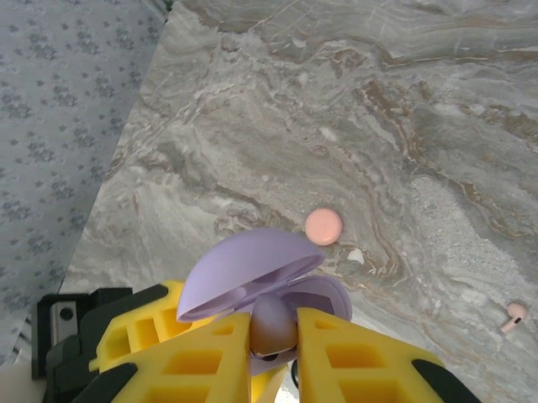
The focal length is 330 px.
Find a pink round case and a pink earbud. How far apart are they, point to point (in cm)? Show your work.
Pink round case: at (323, 226), depth ≈ 42.7 cm
Pink earbud: at (513, 316), depth ≈ 33.0 cm
Offset across the image ≈ 19.8 cm
Depth offset = 42.7 - 33.0 = 9.7 cm
Total distance = √(offset across the image² + depth offset²) = √(19.8² + 9.7²) = 22.0 cm
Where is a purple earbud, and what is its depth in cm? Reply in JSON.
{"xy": [273, 315], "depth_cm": 8.9}
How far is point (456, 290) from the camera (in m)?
0.364
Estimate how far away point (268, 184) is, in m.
0.499
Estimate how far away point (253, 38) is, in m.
0.588
